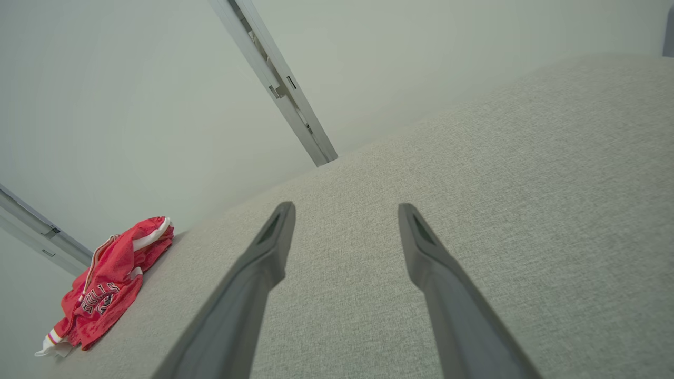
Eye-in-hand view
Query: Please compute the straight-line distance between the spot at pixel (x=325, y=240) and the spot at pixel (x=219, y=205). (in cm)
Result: 69.6 centimeters
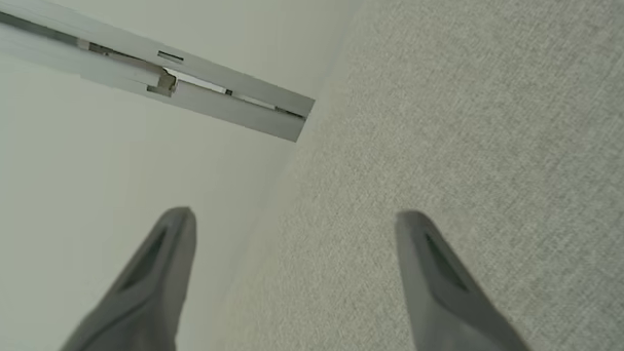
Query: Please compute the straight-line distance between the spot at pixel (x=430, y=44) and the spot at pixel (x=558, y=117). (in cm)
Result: 10.5 centimeters
